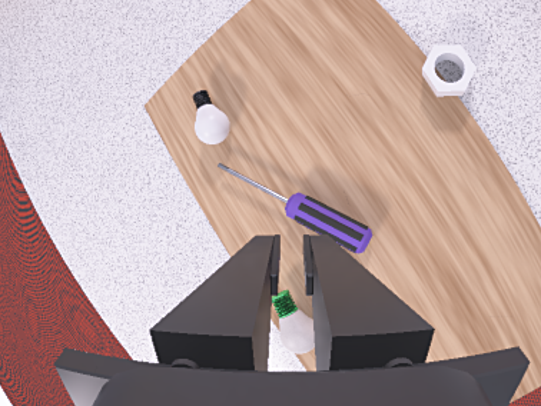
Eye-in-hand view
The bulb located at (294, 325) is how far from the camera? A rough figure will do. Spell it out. twenty-five centimetres
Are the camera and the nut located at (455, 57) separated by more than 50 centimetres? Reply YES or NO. NO
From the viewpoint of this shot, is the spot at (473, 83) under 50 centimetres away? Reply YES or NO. YES
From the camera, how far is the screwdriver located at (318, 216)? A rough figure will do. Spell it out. twenty-four centimetres
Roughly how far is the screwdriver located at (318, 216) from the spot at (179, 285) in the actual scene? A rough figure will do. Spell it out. sixteen centimetres
